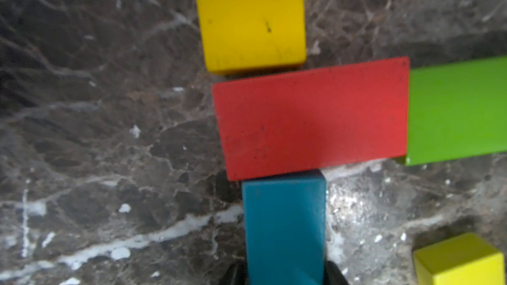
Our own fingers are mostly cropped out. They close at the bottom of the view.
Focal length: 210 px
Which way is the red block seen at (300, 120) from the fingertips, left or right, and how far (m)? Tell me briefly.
0.006 m to the right, approximately.
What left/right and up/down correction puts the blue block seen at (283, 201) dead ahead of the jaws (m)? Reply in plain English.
0.001 m to the right and 0.042 m up to line up with the blue block seen at (283, 201).
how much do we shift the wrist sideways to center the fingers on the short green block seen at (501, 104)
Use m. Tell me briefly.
Best guess: 0.070 m to the right.
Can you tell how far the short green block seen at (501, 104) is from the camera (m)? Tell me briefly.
0.066 m from the camera.
